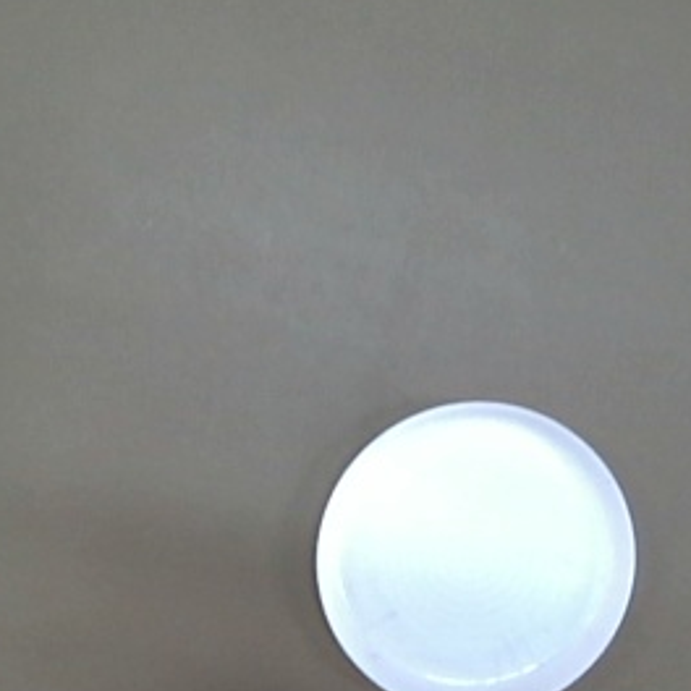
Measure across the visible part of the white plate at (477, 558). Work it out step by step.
Actual size ~ 18.3 cm
Edges: (318, 560), (634, 560)
Apparent size = 634 - 318 = 316 px
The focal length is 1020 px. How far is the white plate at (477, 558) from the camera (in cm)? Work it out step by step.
Depth = focal length * actual size / apparent size = 1020 * 18.3 / 316 = 59.1 cm
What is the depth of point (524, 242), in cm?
58.6
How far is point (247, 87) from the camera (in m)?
0.579
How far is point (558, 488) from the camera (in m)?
0.592
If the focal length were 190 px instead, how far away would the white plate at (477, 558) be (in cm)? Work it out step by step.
Depth = focal length * actual size / apparent size = 190 * 18.3 / 316 = 11.0 cm
